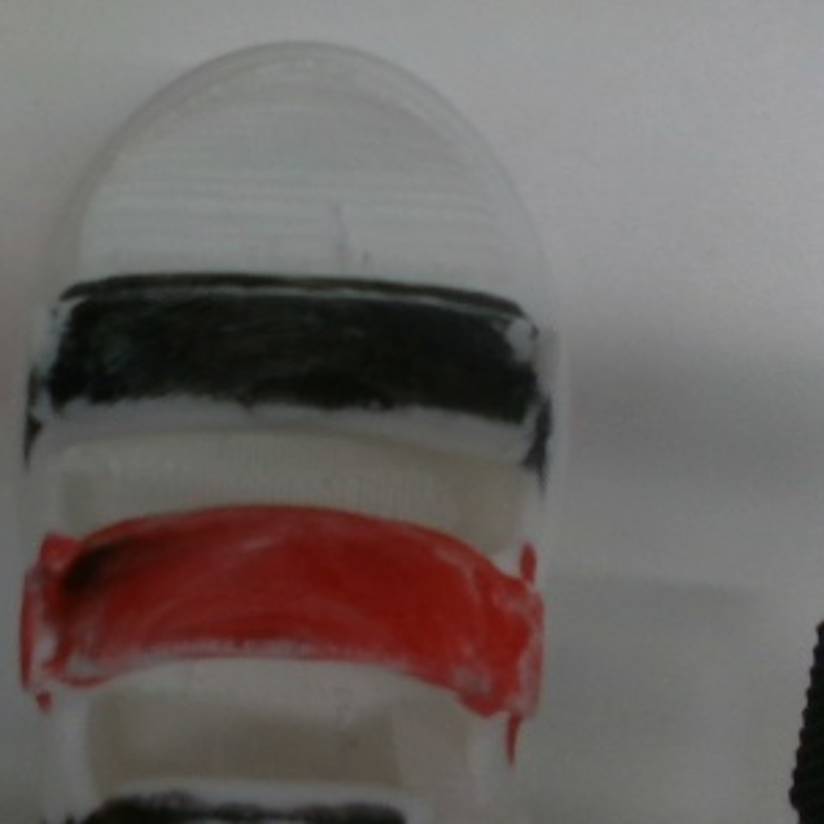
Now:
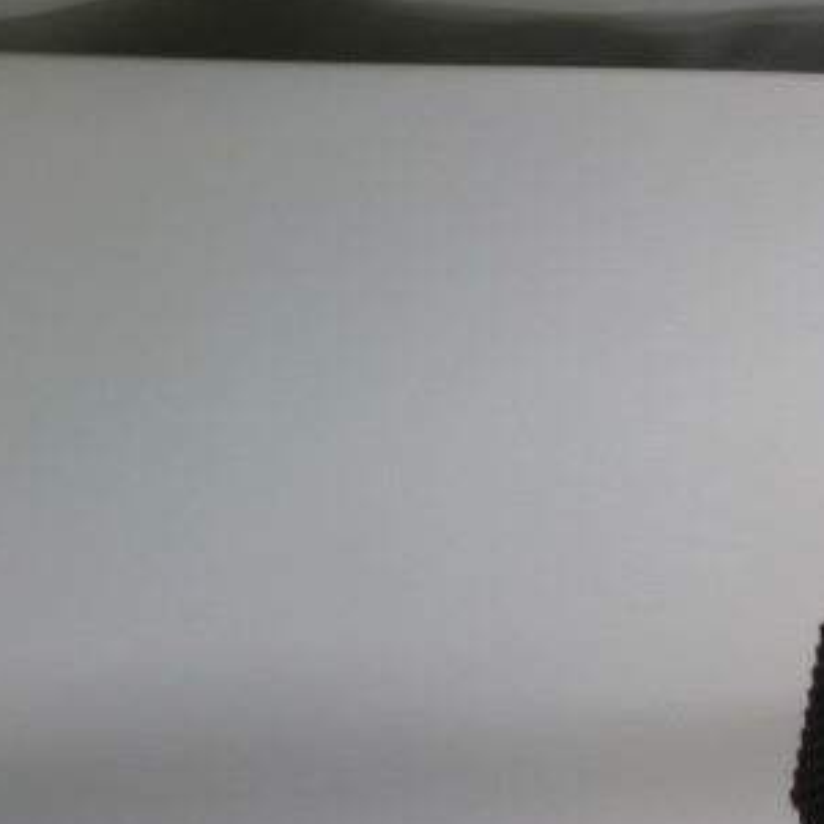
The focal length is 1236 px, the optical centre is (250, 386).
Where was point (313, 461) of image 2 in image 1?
out of view
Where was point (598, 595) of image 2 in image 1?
out of view
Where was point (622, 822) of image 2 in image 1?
out of view
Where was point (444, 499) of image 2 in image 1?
out of view
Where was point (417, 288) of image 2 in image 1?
out of view
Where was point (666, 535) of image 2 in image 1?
out of view
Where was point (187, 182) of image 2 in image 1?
out of view
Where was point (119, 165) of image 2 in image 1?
out of view
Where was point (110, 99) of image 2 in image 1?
out of view
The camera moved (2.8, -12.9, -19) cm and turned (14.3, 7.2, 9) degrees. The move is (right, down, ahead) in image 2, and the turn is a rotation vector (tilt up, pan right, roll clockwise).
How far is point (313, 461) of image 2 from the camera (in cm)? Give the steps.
In image 1: out of view, so can't triangulate
Depth ≈ 35.6 cm
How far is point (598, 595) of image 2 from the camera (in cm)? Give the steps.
In image 1: out of view, so can't triangulate
Depth ≈ 35.2 cm
